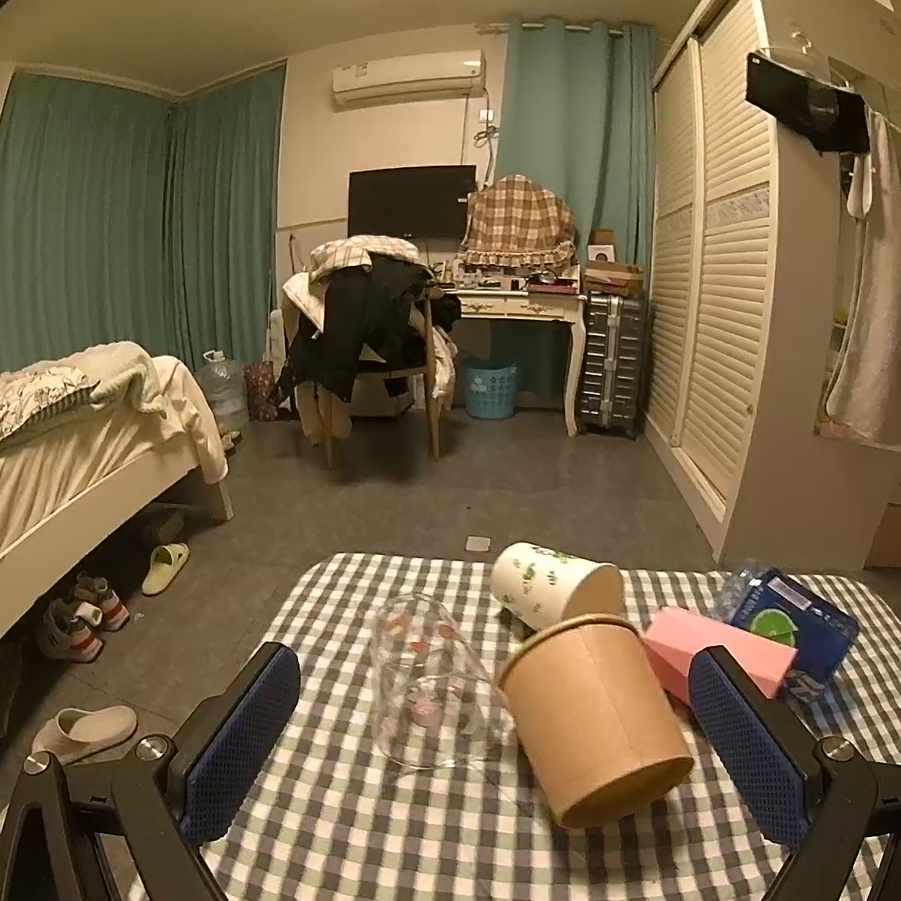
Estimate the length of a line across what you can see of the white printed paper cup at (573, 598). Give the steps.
True span ≈ 10.0 cm
Edge pixels: (491, 577), (625, 612)
Span in pixels = √((625 − 491)² + (612 − 577)²) = 138 px
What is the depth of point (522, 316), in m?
2.045
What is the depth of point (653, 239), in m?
2.100
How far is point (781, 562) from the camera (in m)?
1.270
